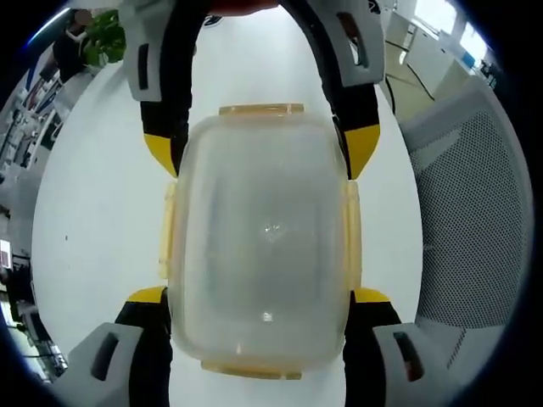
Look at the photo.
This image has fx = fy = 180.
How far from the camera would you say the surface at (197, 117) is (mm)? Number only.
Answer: 216
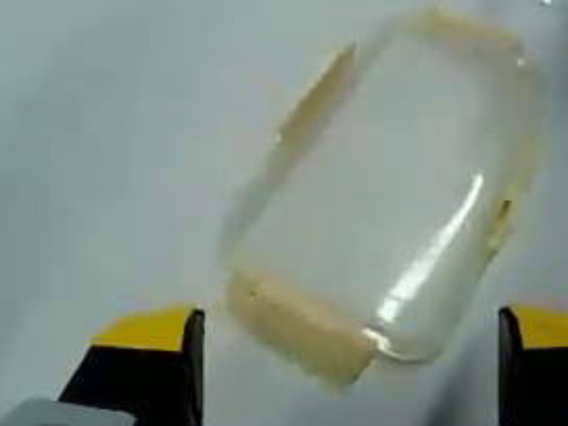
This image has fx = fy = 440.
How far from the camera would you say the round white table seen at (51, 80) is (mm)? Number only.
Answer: 275
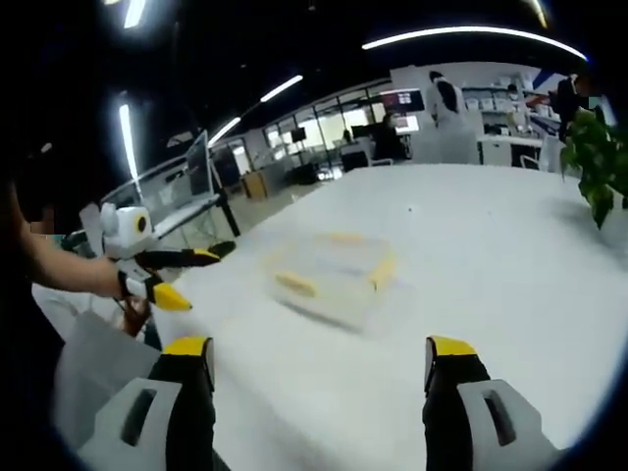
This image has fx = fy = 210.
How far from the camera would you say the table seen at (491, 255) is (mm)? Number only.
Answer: 260
